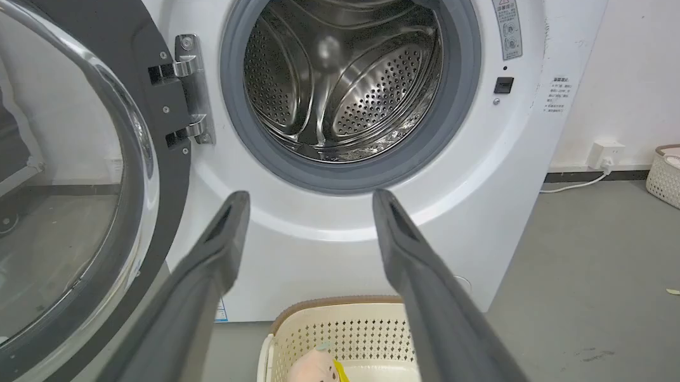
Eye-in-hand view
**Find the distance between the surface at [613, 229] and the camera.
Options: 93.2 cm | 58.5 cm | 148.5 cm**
93.2 cm

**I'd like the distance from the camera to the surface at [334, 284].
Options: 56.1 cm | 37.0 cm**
56.1 cm

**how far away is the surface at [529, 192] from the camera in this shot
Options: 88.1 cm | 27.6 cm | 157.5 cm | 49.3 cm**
49.3 cm

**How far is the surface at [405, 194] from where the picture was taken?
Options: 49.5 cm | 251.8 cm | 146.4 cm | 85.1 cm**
49.5 cm

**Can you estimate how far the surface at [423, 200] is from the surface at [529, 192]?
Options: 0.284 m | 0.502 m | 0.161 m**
0.161 m

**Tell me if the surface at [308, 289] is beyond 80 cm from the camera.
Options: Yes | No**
No

